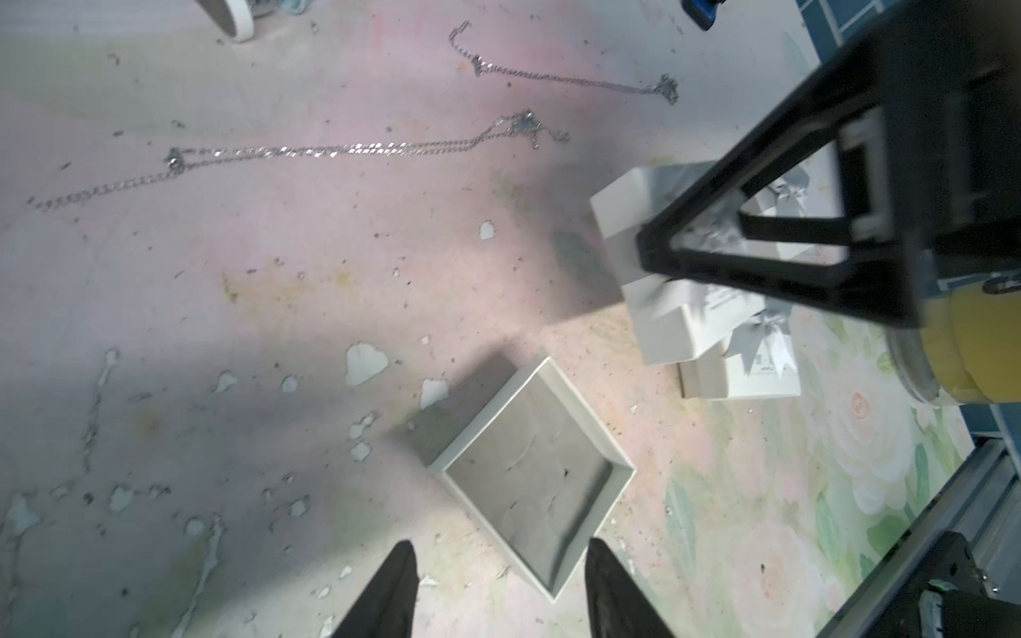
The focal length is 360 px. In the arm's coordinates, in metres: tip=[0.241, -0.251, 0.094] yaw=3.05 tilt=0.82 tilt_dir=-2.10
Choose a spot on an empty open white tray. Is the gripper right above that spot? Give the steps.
Empty open white tray: pixel (536, 476)
Spot straight below the gripper: (429, 501)
Gap right in the picture ≈ 0.054 m
Gap up in the picture ≈ 0.009 m
Picture right, in the arm's axes = (cos(yaw), sin(yaw)) = (cos(3.05), sin(3.05)) = (-0.996, 0.091)
Picture up, in the arm's axes = (-sin(yaw), cos(yaw)) = (-0.091, -0.996)
Move = gap right × picture right + gap up × picture up = 0.054 × (-0.996, 0.091) + 0.009 × (-0.091, -0.996) = (-0.055, -0.004) m
Goal = tip + move = (0.241, -0.251) + (-0.055, -0.004) = (0.186, -0.255) m
Distance to move = √((-0.055)² + (-0.004)²) = 0.055 m
Lined up (within 0.02 m)? 0.055 ≥ 0.02, so no
